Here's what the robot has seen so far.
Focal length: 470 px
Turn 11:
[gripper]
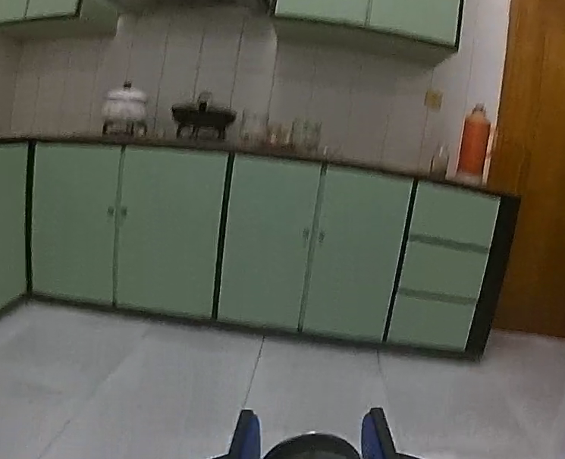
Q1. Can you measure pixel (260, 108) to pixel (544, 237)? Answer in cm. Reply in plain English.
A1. I'd say 171 cm.

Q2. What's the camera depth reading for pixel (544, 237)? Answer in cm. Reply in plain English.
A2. It's about 234 cm away.

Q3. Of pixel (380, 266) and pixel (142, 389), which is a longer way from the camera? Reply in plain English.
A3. Pixel (380, 266) is deeper.

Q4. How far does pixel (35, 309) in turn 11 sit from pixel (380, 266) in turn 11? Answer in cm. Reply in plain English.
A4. About 157 cm.

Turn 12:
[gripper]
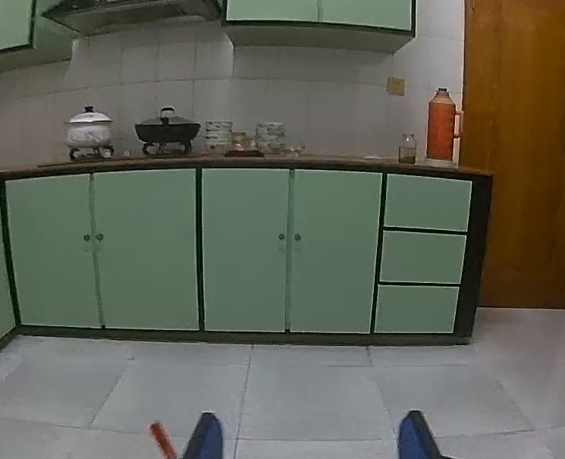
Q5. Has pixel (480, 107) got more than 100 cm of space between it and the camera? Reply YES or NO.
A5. YES

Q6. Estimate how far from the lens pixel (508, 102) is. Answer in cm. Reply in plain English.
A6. Roughly 227 cm.

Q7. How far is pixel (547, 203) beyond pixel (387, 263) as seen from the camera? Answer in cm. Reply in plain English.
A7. Pixel (547, 203) is farther by 49 cm.

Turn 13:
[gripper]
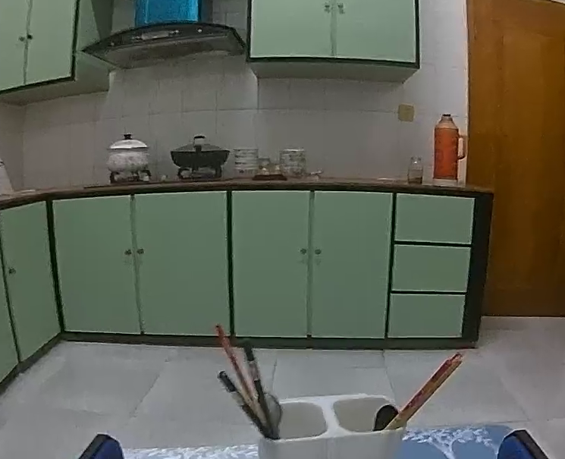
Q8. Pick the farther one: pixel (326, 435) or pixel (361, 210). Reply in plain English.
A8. Pixel (361, 210) is the farther one.

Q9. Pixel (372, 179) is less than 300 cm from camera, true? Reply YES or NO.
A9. YES

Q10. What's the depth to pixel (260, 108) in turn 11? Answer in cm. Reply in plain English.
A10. 232 cm, roughly.

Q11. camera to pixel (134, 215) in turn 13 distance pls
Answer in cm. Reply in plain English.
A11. Around 214 cm.

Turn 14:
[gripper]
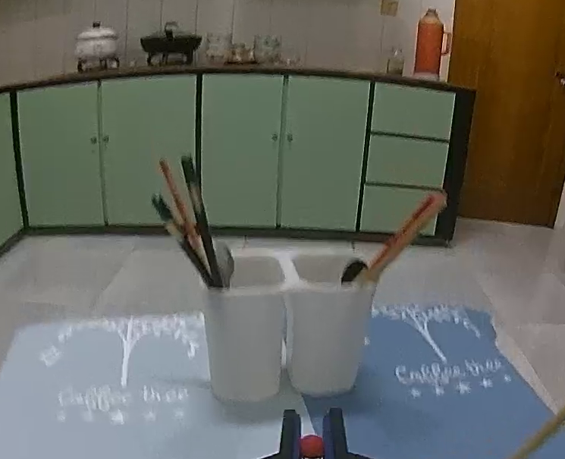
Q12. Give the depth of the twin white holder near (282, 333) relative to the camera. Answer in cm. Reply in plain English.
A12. 40 cm from the camera.

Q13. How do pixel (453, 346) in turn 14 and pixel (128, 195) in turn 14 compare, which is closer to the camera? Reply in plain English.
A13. That's pixel (453, 346) in turn 14.

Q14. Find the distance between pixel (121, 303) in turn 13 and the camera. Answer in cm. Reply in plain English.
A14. Approximately 221 cm.

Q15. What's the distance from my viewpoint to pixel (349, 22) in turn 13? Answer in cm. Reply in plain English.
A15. It's roughly 203 cm from the lens.

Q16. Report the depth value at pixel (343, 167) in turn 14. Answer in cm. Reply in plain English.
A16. Looks like 205 cm.

